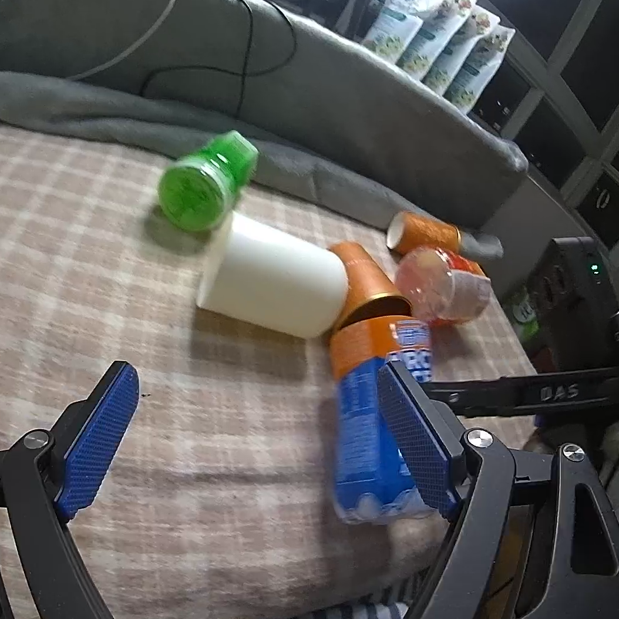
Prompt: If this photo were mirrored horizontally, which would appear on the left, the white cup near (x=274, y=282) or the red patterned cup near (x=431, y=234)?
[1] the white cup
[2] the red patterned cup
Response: [2]

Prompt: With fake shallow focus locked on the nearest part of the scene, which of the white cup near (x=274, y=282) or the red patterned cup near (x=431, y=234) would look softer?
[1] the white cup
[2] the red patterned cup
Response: [2]

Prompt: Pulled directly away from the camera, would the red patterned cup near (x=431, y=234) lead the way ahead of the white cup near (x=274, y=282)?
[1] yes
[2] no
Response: [1]

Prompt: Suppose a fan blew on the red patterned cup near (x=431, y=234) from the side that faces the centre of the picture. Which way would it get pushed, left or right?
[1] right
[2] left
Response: [1]

